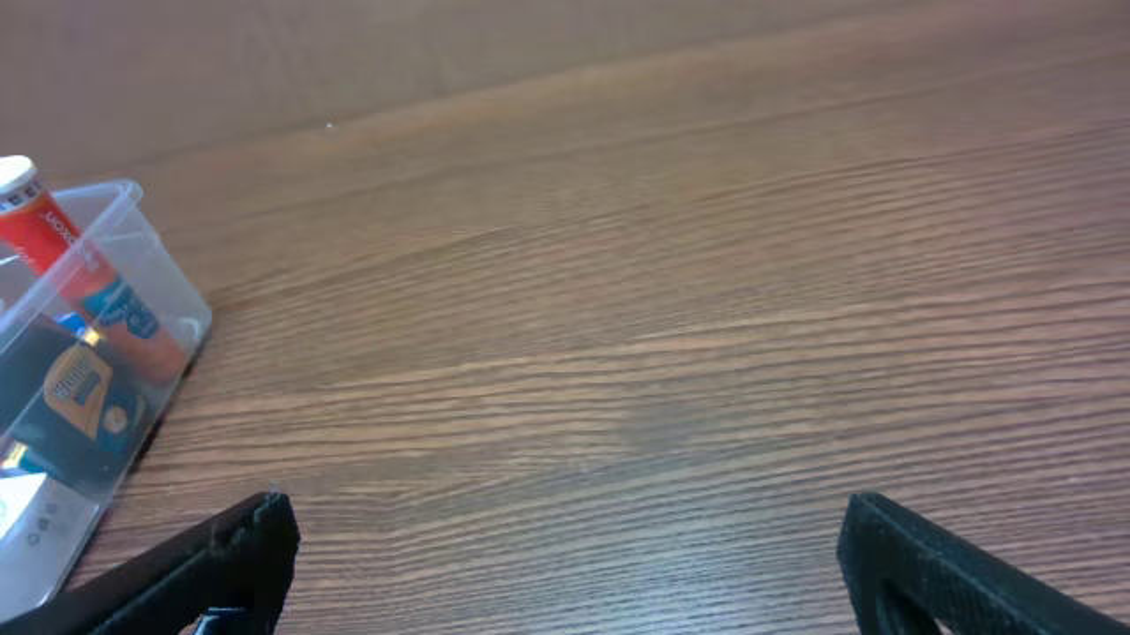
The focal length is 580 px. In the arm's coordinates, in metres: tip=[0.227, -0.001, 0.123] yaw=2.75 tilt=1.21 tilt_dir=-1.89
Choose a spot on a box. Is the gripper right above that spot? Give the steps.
Box: at (80, 404)
Spot straight below the gripper: below the picture
Gap right in the picture ≈ -0.261 m
Gap up in the picture ≈ 0.122 m
Picture right, in the arm's axes = (cos(yaw), sin(yaw)) = (cos(2.75), sin(2.75)) = (-0.924, 0.382)
Picture up, in the arm's axes = (-sin(yaw), cos(yaw)) = (-0.382, -0.924)
Move = gap right * picture right + gap up * picture up = -0.261 * (-0.924, 0.382) + 0.122 * (-0.382, -0.924) = (0.195, -0.212) m
Goal = tip + move = (0.227, -0.001) + (0.195, -0.212) = (0.422, -0.213) m
Distance to move = sqrt(0.195^2 + (-0.212)^2) = 0.288 m
Lined up (within 0.02 m)? 0.288 >= 0.02, so no
